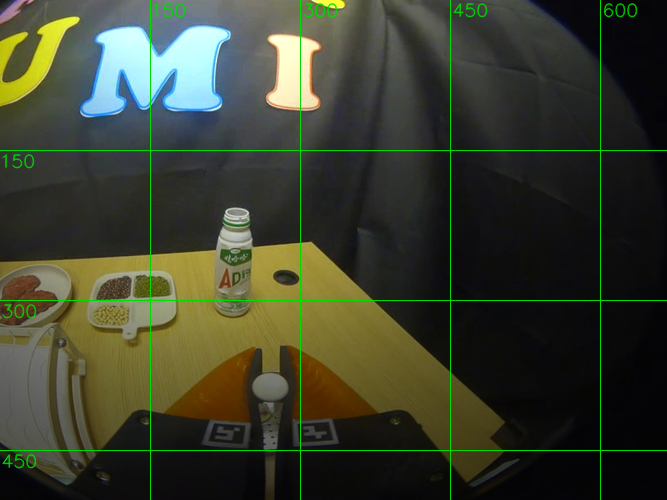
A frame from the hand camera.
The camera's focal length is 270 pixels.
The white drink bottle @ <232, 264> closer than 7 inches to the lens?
nope

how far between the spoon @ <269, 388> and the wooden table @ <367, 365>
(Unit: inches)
12.5

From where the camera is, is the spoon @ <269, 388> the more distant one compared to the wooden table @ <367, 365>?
nope

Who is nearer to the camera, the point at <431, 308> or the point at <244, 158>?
point at <244, 158>

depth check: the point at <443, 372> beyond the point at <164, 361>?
yep

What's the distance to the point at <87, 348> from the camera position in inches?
9.3

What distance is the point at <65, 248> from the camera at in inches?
16.6

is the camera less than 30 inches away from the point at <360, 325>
yep

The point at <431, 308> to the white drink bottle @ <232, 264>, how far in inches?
26.3

